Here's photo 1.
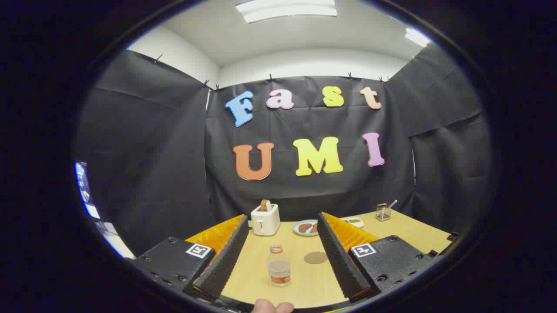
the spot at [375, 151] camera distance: 93.3 cm
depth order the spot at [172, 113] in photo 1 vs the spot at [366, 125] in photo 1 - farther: The spot at [366, 125] in photo 1
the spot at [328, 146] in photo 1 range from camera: 101.0 cm
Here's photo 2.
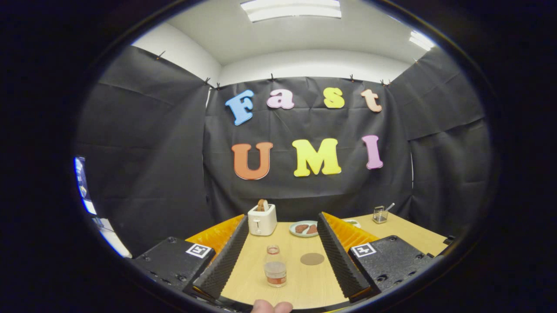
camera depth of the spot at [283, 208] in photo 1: 96.6 cm
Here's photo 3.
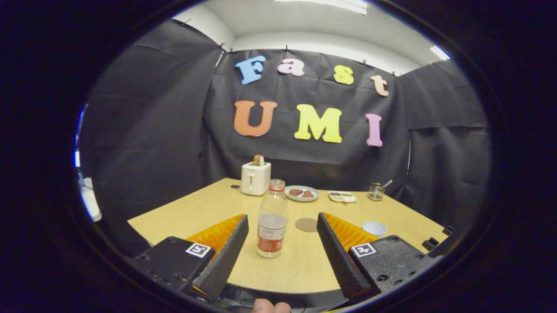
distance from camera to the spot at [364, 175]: 95.9 cm
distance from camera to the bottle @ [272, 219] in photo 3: 23.3 cm
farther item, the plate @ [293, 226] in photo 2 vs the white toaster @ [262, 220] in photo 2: The plate
